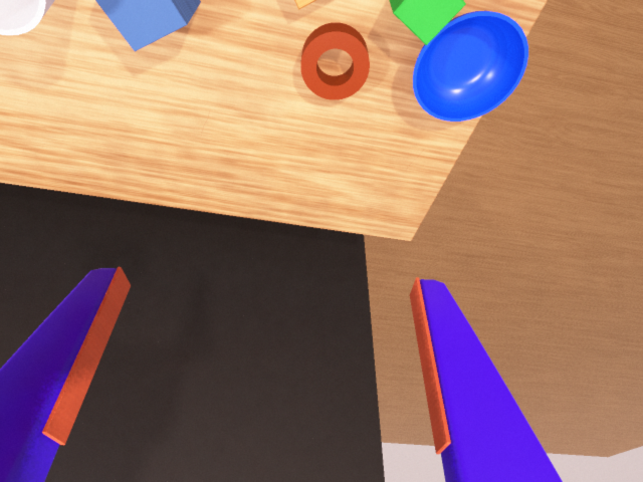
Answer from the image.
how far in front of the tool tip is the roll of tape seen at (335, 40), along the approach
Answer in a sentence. In the gripper's forward direction, the gap from the tips to the roll of tape seen at (335, 40) measures 10.8 inches.
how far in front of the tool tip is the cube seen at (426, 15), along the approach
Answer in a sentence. In the gripper's forward direction, the gap from the tips to the cube seen at (426, 15) measures 10.1 inches.
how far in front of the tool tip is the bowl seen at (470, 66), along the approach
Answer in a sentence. In the gripper's forward direction, the gap from the tips to the bowl seen at (470, 66) measures 11.4 inches.
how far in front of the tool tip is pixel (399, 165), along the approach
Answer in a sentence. In the gripper's forward direction, the gap from the tips to pixel (399, 165) measures 11.6 inches.
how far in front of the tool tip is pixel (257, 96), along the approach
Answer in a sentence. In the gripper's forward direction, the gap from the tips to pixel (257, 96) measures 11.6 inches.
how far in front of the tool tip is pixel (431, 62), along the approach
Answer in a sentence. In the gripper's forward direction, the gap from the tips to pixel (431, 62) measures 11.4 inches.
